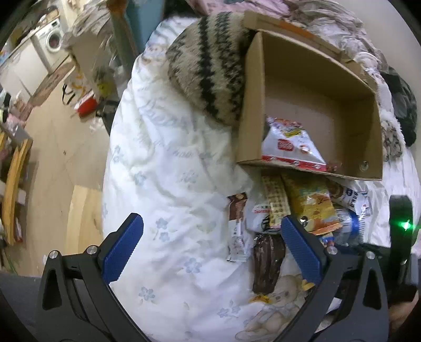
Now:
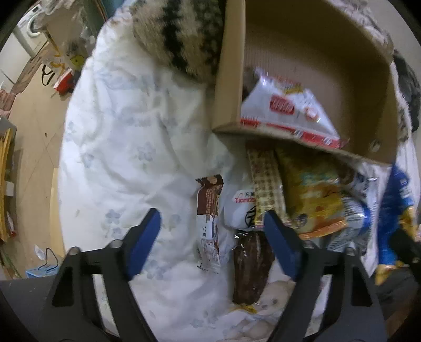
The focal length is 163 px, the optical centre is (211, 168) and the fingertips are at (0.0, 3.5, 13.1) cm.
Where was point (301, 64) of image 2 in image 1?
[301, 106]
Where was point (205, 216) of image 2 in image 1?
[235, 220]
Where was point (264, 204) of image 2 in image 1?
[276, 212]
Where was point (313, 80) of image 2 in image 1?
[310, 117]
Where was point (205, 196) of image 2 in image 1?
[235, 206]
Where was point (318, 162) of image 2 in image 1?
[312, 181]
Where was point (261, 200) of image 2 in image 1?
[273, 209]
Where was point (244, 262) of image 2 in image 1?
[261, 257]
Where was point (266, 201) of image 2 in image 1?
[277, 210]
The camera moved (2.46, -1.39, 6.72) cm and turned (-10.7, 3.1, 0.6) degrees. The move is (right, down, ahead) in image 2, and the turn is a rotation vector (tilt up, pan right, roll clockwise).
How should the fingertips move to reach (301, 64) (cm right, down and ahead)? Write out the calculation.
In image 1: (301, 106)
Lens distortion: too large to triangulate
Depth ≈ 17.6 cm
Right of the camera ≈ 13.3 cm
Down from the camera ≈ -15.4 cm
Offset = (right, down, depth) − fingertips = (13.3, -15.4, 17.6) − (0.0, 3.5, 13.1) = (13.3, -18.9, 4.5) cm
Is that point where the fingertips would close? no
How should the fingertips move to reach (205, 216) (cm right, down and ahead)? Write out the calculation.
In image 1: (235, 220)
Lens distortion: small
Corrected for the turn = (235, 220) rotated by (10.7, -3.1, -0.6) degrees = (226, 188)
Parallax in y = 188 − 216 = -28 px
Pixels from centre = 188 − 168 = 20 px
Depth = (focal length × move down − pixels from centre × move ahead) / parallax = (163 × (-1.39) − 20 × 6.72) / (-28) = (-226.57 − 134.4) / (-28) = -360.97 / (-28) = 12.9 cm
Right of the camera = (x − centre x) × depth / focal length = (205 − 211) × 12.9 / 163 = -0.5 cm
Down from the camera = (y − centre y) × depth / focal length = (216 − 168) × 12.9 / 163 = 3.8 cm
Offset = (right, down, depth) − fingertips = (-0.5, 3.8, 12.9) − (0.0, 3.5, 13.1) = (-0.5, 0.3, -0.2) cm
Is that point where the fingertips would close? yes
